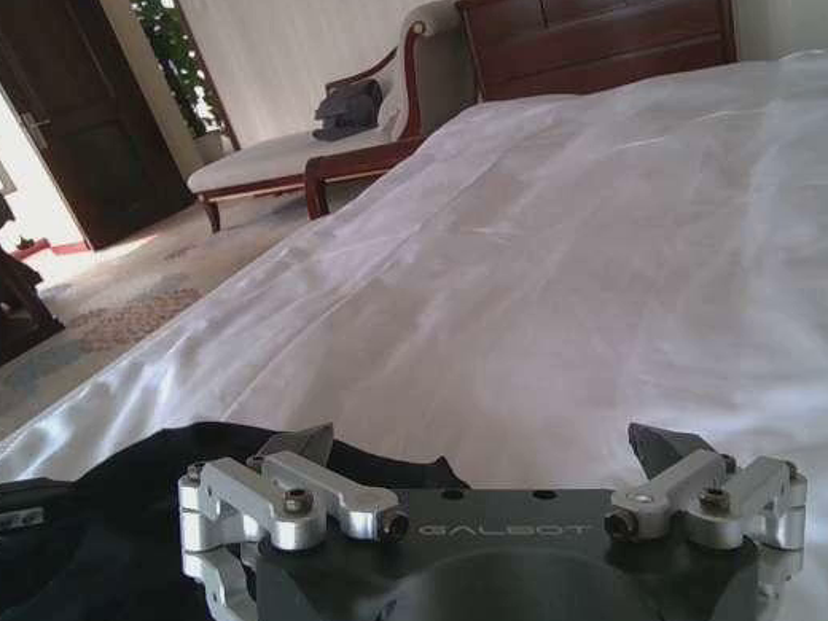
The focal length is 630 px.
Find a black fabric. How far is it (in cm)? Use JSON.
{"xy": [349, 112], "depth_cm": 331.4}
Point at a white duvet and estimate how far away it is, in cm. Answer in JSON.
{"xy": [723, 252], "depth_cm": 54.0}
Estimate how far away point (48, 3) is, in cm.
412.8
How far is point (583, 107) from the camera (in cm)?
120.7
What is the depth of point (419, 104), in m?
2.944
